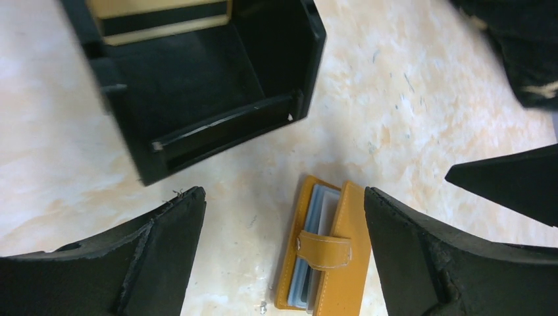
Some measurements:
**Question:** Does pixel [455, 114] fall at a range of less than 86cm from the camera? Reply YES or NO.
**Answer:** YES

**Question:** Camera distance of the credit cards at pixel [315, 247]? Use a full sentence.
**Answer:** Relative to the camera, the credit cards at pixel [315, 247] sit at a depth of 18.5cm.

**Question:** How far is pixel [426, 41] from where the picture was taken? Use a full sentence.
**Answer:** The camera is separated from pixel [426, 41] by 34.5cm.

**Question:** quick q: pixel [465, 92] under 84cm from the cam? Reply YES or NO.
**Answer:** YES

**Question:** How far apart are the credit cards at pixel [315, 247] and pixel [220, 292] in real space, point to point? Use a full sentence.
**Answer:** As the crow flies, the credit cards at pixel [315, 247] to pixel [220, 292] is 7.5cm.

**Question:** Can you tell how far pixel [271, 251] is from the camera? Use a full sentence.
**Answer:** The distance from the camera to pixel [271, 251] comes out to 21.9cm.

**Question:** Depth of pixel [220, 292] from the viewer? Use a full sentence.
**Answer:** The photo places pixel [220, 292] at a depth of 19.7cm.

